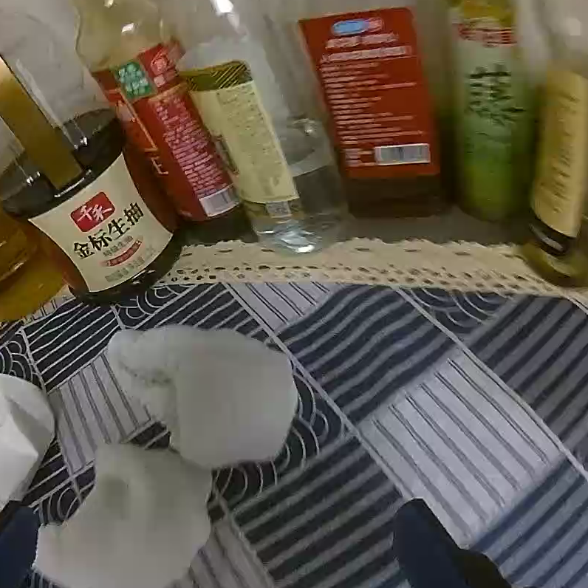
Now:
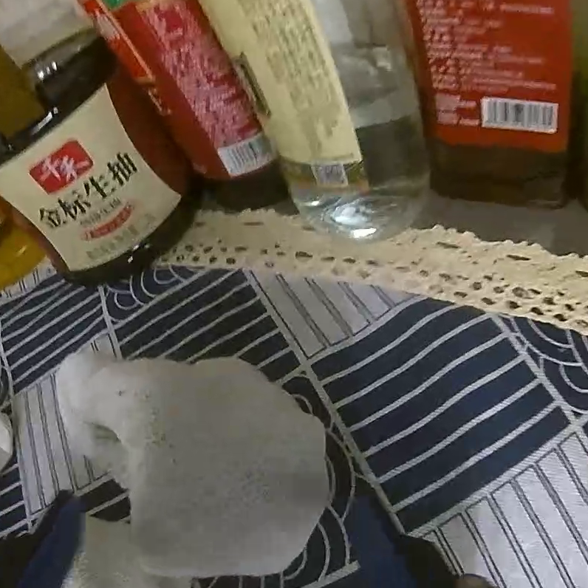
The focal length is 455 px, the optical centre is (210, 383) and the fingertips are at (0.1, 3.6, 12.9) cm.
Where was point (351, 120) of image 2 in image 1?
[290, 172]
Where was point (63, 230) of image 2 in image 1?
[90, 259]
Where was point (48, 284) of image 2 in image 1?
[67, 308]
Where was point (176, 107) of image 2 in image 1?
[172, 169]
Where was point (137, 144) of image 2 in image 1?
[142, 196]
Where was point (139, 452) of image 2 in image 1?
[184, 387]
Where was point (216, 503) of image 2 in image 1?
[235, 411]
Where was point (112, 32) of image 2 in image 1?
[129, 116]
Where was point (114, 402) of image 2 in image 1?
[167, 355]
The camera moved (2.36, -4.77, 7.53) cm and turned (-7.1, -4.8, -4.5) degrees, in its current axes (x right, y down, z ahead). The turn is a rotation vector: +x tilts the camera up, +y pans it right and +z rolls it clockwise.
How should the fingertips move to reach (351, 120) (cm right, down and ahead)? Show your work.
Same point in image 1: (290, 172)
Lens distortion: too large to triangulate
Estimated depth ≈ 12.8 cm
Right of the camera ≈ 4.7 cm
Down from the camera ≈ -8.8 cm
From the fingertips = (right, down, depth) − fingertips = (4.7, -8.8, 12.8) − (0.1, 3.6, 12.9) = (4.6, -12.4, -0.1) cm
Would the fingertips close on that exact spot? no
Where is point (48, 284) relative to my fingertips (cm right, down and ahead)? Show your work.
Same point in image 1: (67, 308)
Lens distortion: large, but it has little effect on this depth
Without the rotation = (67, 308) rotated by (7.1, 4.8, 4.5) degrees = (113, 241)
Parallax in x = 113 − 48 = 65 px
Pixels from centre = 113 − 210 = -97 px
Depth = (focal length × move right − pixels from centre × move ahead) ÷ parallax = (455 × 2.36 − (-97) × 7.53) ÷ 65 = (1073.8 − (-730.41)) ÷ 65 = 1804.21 ÷ 65 = 27.8 cm
Right of the camera ≈ -10.5 cm
Down from the camera ≈ -6.4 cm
From the fingertips = (right, down, depth) − fingertips = (-10.5, -6.4, 27.8) − (0.1, 3.6, 12.9) = (-10.6, -10.0, 14.9) cm
Would the fingertips close on that exact spot? no
